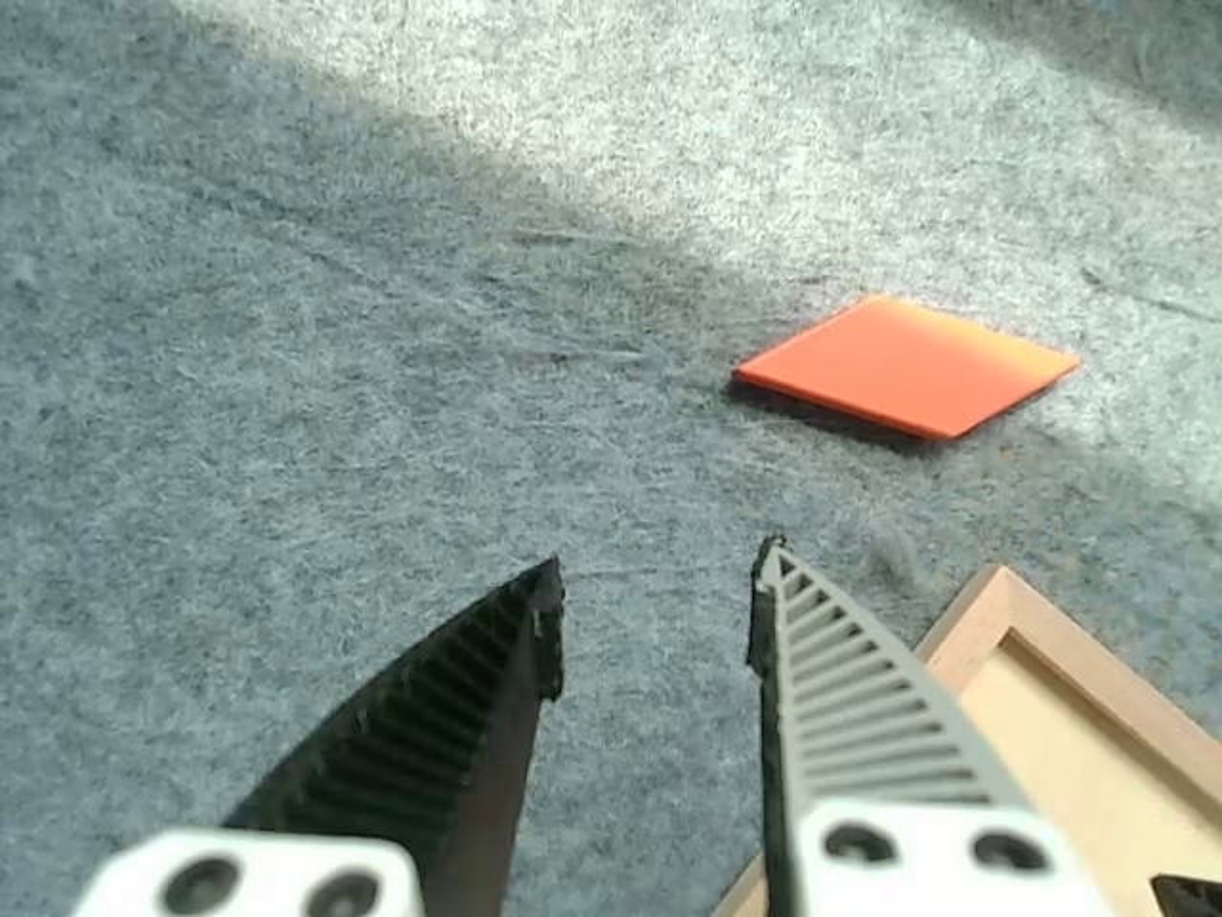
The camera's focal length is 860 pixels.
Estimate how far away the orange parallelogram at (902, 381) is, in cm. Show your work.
Real span ≈ 2.6 cm
Edge pixels: (889, 426), (924, 309)
Span in the image = √((924 - 889)² + (426 - 309)²) = 122 px
Distance = focal length × real span / span in the image = 860 × 2.6 / 122 = 18.3 cm
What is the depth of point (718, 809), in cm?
18.4
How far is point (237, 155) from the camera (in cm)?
18.3
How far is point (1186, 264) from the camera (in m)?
0.198
